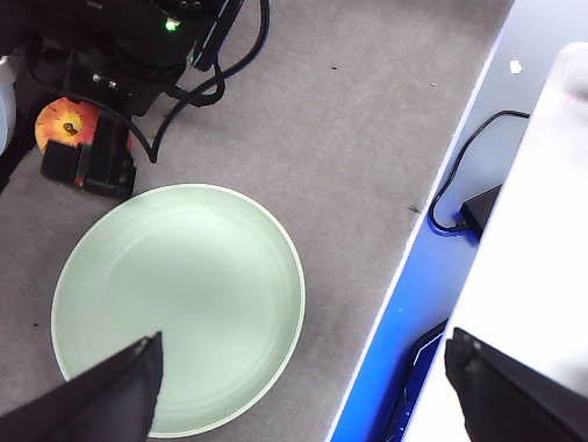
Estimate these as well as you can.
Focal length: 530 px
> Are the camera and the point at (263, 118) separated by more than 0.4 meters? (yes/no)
Yes.
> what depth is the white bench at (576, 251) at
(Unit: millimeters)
418
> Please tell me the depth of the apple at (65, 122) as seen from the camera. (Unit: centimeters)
43.9
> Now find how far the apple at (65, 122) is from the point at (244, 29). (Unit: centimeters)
20.5
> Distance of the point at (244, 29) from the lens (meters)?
0.543
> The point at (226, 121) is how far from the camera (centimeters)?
50.4
